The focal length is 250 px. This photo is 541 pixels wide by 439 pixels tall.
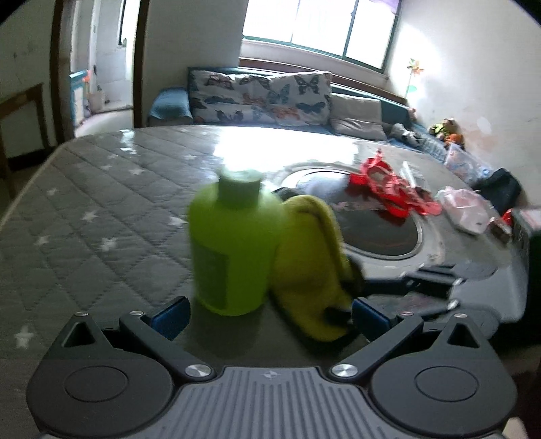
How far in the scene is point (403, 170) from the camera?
549mm

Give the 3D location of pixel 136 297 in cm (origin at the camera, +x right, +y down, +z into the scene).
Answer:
(-12.4, 5.2, 20.3)

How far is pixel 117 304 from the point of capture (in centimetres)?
19.1

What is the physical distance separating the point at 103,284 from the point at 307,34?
10.000 feet

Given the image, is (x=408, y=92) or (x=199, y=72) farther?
(x=408, y=92)

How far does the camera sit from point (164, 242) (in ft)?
0.85

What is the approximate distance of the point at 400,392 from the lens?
4.5 centimetres

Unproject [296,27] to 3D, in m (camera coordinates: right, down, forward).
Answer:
(0.260, -2.320, 2.009)

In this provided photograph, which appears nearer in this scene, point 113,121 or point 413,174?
point 413,174

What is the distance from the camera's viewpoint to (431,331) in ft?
0.24

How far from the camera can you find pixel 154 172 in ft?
1.19

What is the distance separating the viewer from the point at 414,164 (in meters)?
0.64

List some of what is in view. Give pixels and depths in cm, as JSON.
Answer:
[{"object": "lime-green plastic bottle", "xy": [233, 247], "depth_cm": 15.2}, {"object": "cloth", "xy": [311, 263], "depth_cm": 21.9}, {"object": "grey quilted table", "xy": [101, 203], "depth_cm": 28.8}]

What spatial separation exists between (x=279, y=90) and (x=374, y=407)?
6.452 ft

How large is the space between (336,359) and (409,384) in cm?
16.3

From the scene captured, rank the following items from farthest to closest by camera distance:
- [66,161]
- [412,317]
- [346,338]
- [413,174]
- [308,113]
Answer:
[308,113], [413,174], [66,161], [346,338], [412,317]

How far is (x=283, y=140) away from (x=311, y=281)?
42.4 centimetres

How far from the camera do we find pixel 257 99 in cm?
162.5
